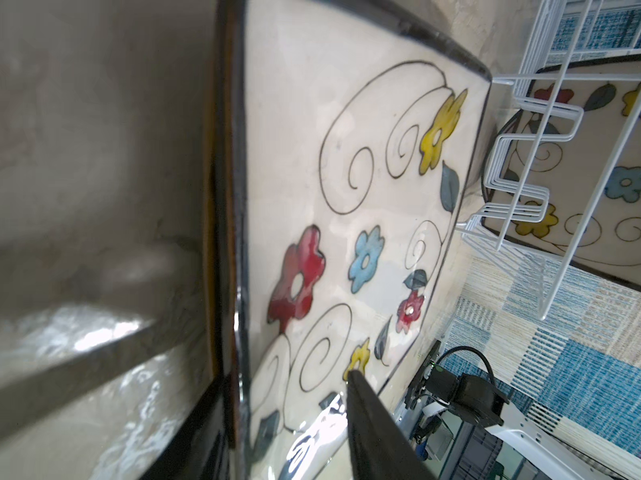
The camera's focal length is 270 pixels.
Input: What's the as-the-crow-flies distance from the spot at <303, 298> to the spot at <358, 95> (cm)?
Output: About 6.8 cm apart.
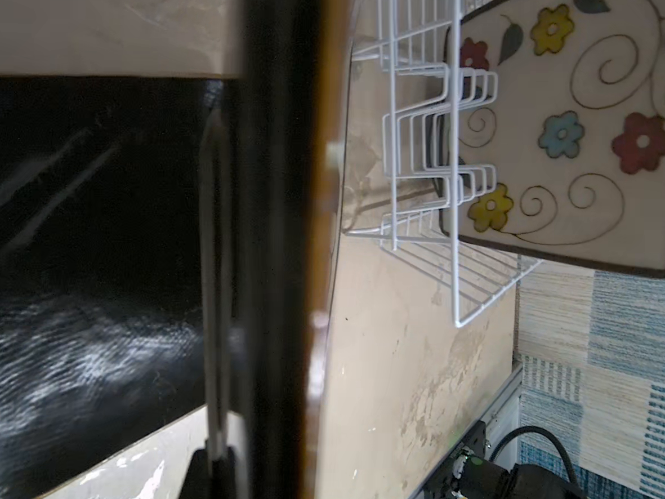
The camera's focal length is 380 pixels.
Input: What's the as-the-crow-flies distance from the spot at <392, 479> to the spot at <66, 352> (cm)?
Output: About 45.6 cm apart.
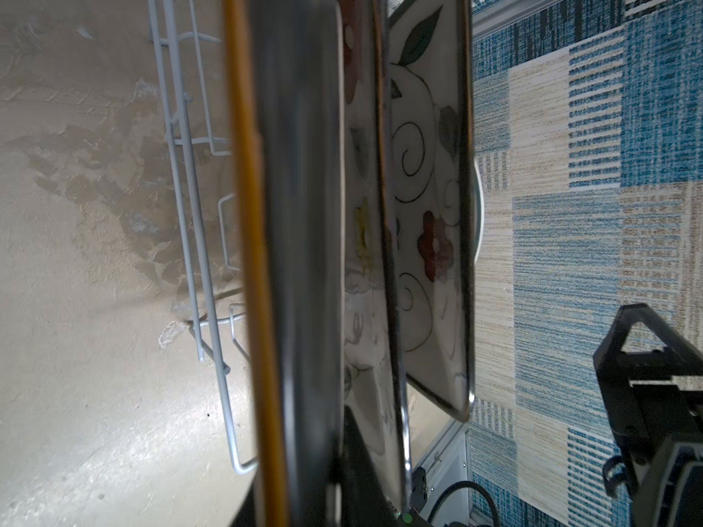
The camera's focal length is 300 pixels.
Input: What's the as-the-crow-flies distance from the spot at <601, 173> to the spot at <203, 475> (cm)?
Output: About 67.3 cm apart.
